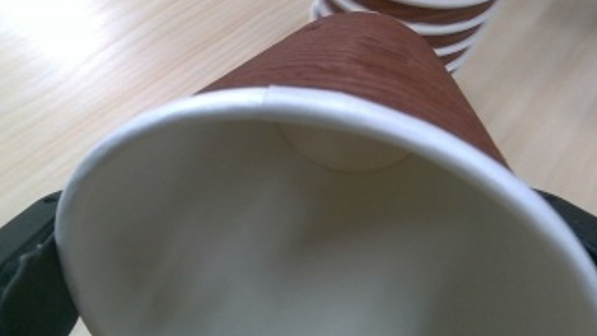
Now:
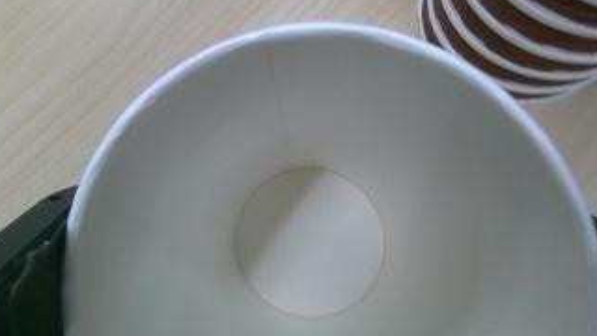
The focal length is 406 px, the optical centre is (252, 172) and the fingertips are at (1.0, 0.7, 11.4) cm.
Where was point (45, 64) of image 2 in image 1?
[2, 92]
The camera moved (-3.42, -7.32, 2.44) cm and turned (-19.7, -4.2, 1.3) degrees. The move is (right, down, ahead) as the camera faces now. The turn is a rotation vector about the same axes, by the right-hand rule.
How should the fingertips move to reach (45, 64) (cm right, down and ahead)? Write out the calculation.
Same point in image 1: (2, 92)
Lens distortion: small
Corrected for the turn = (2, 92) rotated by (19.7, 4.2, -1.3) degrees = (8, -56)
Shift in y = -56 - 64 = -120 px
Pixels from centre = -56 - 172 = -228 px
Depth = (focal length * move down - pixels from centre * move ahead) / shift = (406 * (-7.32) - (-228) * 2.44) / (-120) = (-2971.92 - (-556.32)) / (-120) = -2415.6 / (-120) = 20.1 cm
Right of the camera = (x - centre x) * depth / focal length = (45 - 252) * 20.1 / 406 = -10.2 cm
Down from the camera = (y - centre y) * depth / focal length = (64 - 172) * 20.1 / 406 = -5.3 cm
From the fingertips = (right, down, depth) - fingertips = (-10.2, -5.3, 20.1) - (1.0, 0.7, 11.4) = (-11.2, -6.0, 8.7) cm
Would the fingertips close on that exact spot? no
